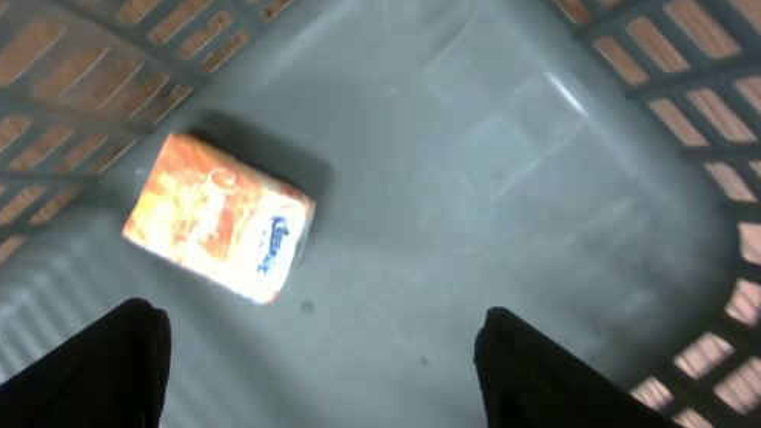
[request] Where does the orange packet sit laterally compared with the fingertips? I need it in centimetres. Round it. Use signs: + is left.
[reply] 4
